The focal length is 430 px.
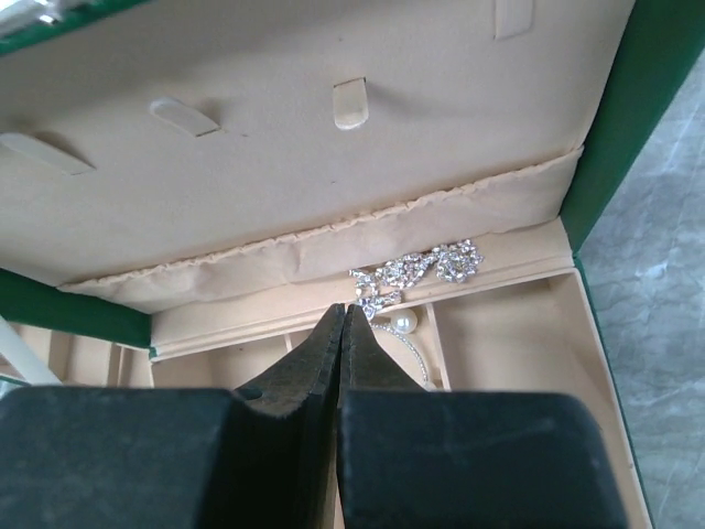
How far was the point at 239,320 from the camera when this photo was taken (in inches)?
8.90

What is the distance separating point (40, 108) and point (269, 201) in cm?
7.0

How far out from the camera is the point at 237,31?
8.9 cm

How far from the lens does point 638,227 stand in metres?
0.247

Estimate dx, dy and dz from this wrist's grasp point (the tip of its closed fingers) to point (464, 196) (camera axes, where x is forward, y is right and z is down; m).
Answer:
(0.014, 0.044, -0.043)

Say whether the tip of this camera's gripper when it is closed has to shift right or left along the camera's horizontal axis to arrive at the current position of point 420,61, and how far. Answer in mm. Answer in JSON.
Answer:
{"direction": "right", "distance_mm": 20}

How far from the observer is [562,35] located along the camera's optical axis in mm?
105

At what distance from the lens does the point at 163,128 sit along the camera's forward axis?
111 millimetres

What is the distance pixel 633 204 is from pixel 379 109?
200 mm

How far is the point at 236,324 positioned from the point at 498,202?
14.3 centimetres

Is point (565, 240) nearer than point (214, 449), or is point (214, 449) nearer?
point (214, 449)

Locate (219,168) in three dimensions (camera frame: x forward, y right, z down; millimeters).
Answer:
(131, -43, -28)

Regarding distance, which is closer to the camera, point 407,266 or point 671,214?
point 407,266

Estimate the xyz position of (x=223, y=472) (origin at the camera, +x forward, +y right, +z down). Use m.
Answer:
(0.034, -0.011, 0.017)

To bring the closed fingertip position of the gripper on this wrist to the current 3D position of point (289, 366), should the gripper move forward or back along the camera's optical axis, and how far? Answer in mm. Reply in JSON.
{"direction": "back", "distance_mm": 57}

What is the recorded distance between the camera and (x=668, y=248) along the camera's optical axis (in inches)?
9.58

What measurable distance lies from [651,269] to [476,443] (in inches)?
10.41

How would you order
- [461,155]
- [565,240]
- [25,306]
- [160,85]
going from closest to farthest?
[160,85], [461,155], [25,306], [565,240]

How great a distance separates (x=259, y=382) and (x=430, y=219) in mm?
113

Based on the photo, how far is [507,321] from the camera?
257mm

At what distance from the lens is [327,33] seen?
9.4 centimetres

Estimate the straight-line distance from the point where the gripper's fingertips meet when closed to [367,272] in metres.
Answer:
0.065

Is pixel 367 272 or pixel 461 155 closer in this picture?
pixel 461 155

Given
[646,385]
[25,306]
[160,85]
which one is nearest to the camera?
[160,85]

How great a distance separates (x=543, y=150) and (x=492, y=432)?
13.9cm

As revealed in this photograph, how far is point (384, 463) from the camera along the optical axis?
0.031 metres

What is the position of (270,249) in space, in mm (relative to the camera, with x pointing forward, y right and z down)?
(178, -37, -5)
